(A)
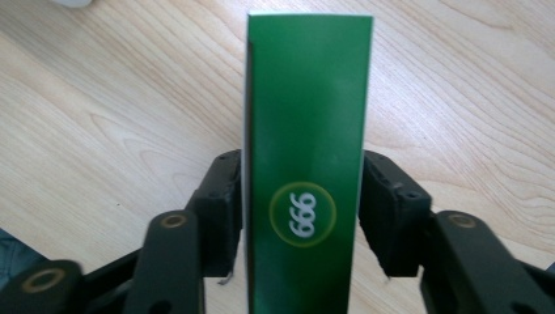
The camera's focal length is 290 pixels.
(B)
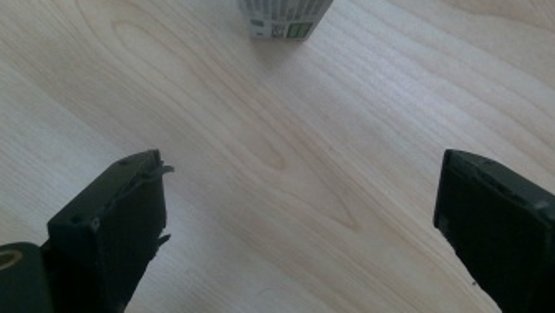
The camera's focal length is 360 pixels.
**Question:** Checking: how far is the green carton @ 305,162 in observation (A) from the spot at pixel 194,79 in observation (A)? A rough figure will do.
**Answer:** 15cm.

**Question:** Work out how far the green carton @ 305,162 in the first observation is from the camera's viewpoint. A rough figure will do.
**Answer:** 8cm.

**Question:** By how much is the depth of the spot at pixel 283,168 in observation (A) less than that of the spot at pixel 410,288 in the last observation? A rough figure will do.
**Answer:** 11cm.

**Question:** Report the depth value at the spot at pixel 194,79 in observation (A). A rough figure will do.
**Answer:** 20cm.

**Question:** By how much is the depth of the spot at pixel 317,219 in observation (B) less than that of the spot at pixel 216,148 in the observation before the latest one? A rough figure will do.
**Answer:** 3cm.

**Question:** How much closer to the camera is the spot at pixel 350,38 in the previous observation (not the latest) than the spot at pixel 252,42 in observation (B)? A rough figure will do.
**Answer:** 10cm.

